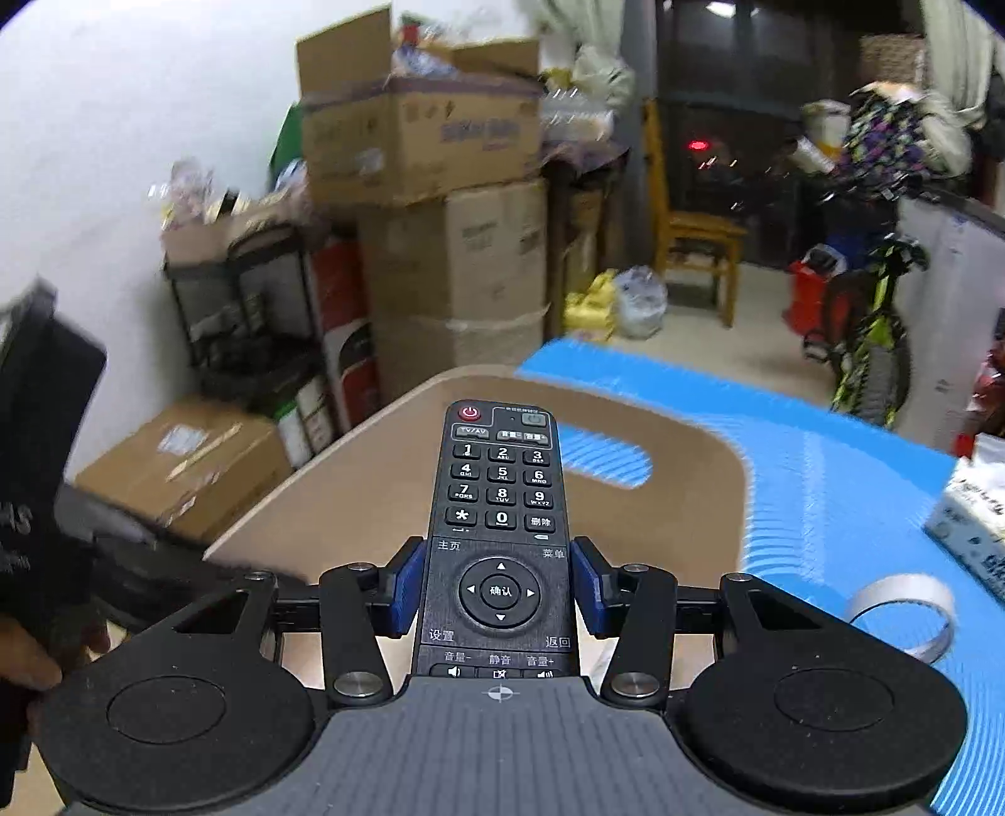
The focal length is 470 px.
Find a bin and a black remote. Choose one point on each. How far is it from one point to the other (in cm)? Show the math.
Bin: at (353, 505), depth ≈ 25.9 cm
Black remote: at (497, 616), depth ≈ 10.1 cm
Gap in the image plane ≈ 8.4 cm
Depth gap = 25.9 - 10.1 = 15.8 cm
Total distance = √(gap in the image plane² + depth gap²) = √(8.4² + 15.8²) = 17.9 cm
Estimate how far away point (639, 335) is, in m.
1.686
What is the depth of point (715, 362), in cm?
156.7
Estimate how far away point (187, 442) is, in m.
0.839
